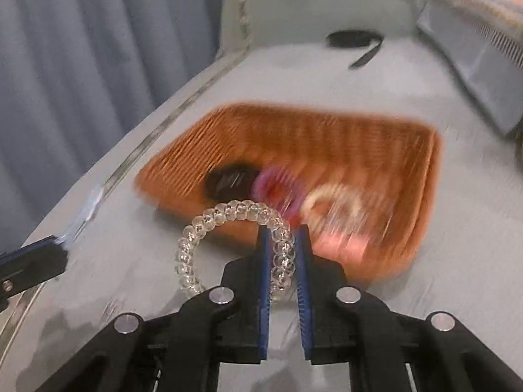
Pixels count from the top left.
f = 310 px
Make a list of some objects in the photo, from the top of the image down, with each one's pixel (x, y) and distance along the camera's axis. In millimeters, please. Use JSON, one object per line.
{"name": "orange wicker basket", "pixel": [397, 160], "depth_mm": 319}
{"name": "black hair tie", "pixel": [224, 184], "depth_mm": 283}
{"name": "purple spiral hair tie", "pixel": [275, 187], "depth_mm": 295}

